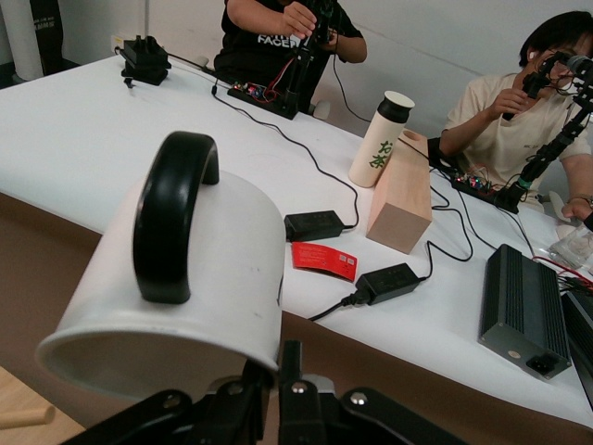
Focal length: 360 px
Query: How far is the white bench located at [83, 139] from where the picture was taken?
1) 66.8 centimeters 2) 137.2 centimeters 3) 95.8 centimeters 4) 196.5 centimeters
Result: 1
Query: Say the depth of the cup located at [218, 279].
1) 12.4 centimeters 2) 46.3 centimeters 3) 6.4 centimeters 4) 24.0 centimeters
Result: 1
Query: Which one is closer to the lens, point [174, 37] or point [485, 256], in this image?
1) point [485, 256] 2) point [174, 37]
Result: 1
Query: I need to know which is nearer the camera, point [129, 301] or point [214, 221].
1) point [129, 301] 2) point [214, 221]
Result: 1
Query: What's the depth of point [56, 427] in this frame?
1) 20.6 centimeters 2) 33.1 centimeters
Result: 2
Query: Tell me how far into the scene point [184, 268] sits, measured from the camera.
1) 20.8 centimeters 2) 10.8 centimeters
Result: 2
